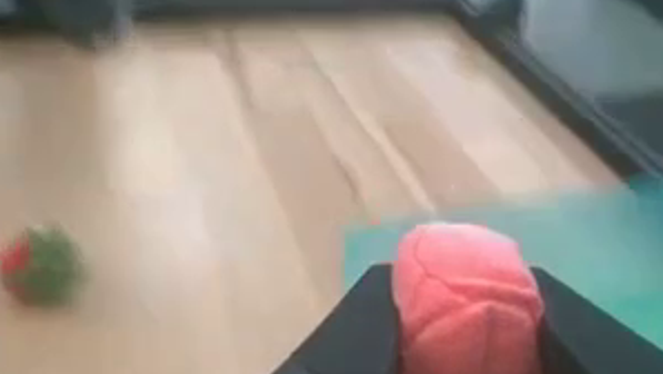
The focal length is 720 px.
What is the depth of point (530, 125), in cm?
56.3
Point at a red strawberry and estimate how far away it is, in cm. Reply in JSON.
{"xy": [36, 263], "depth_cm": 33.6}
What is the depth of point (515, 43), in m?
0.650
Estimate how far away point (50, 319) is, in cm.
34.3
